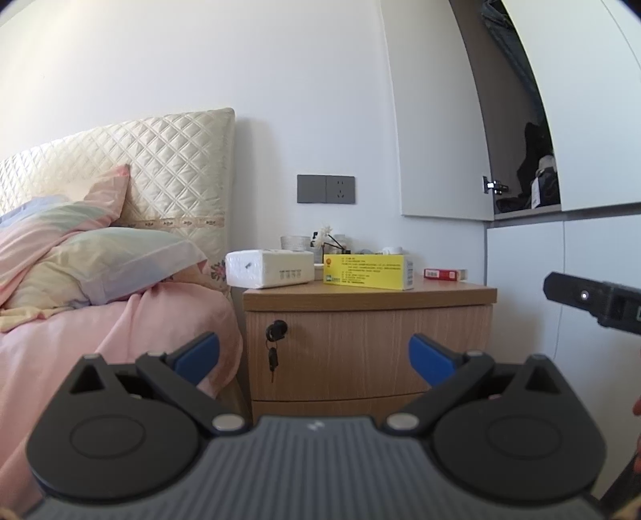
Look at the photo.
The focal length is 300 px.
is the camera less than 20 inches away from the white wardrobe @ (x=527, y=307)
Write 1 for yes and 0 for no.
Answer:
0
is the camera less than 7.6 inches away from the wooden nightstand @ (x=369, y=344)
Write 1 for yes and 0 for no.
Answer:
0
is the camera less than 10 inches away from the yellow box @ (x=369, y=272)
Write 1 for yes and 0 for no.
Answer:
0
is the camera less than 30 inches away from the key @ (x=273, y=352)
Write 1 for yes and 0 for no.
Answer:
1
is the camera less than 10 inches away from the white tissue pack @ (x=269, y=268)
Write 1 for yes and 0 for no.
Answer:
0
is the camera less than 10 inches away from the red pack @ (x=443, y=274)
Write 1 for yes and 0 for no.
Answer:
0
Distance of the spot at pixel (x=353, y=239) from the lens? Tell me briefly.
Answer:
34.1 inches or so.
